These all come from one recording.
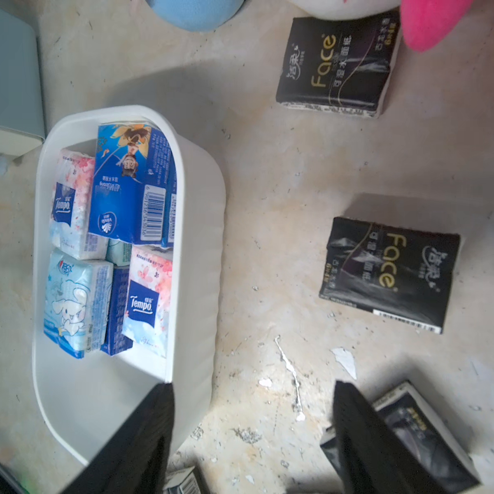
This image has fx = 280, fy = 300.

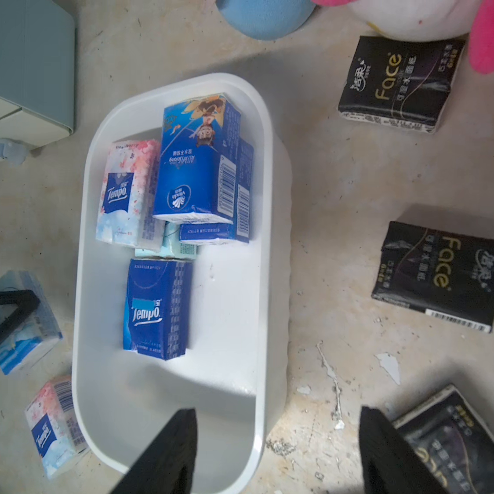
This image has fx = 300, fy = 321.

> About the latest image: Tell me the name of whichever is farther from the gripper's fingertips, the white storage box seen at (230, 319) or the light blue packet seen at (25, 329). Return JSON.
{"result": "light blue packet"}
